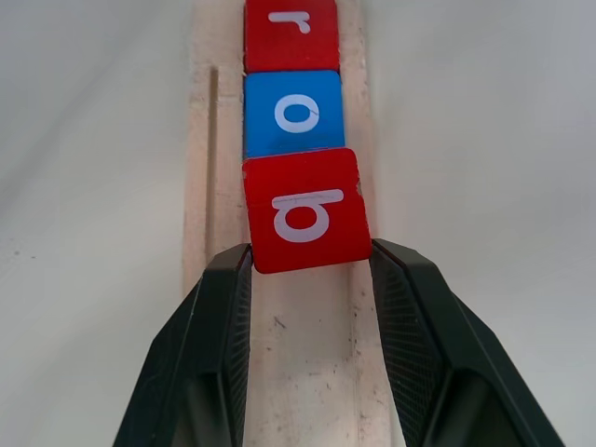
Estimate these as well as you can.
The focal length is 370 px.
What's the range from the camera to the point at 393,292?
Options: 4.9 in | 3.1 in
3.1 in
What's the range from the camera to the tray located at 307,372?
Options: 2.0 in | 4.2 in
4.2 in
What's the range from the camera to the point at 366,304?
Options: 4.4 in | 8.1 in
4.4 in
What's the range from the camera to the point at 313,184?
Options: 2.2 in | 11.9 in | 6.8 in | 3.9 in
3.9 in
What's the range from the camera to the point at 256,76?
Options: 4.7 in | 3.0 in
4.7 in
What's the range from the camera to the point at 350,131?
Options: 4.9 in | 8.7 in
4.9 in
